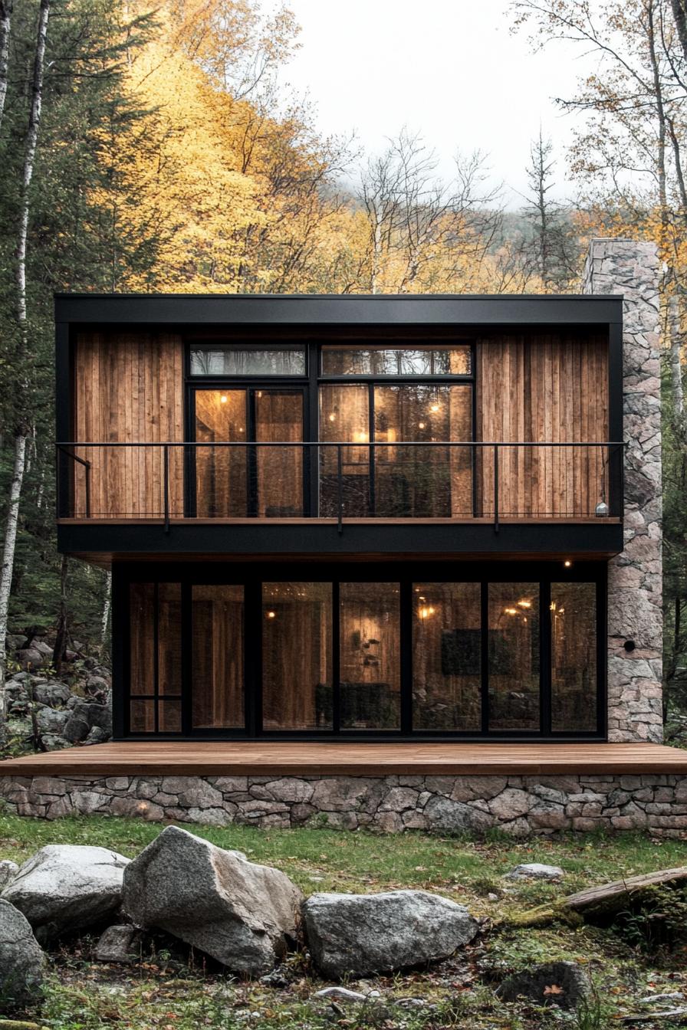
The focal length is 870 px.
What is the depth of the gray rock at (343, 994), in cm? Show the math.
Endpoints: (315, 992), (367, 997)
Physical span: about 29.6 cm
Span in the image = sqrt((367 - 315)^2 + (997 - 992)^2) = 52 px
Depth = focal length * physical span / span in the image = 870 * 29.6 / 52 = 495.2 cm
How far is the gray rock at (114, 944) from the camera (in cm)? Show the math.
Endpoints: (93, 951), (140, 951)
Physical span: about 30.1 cm
Span in the image = 140 - 93 = 47 px
Depth = focal length * physical span / span in the image = 870 * 30.1 / 47 = 557.2 cm
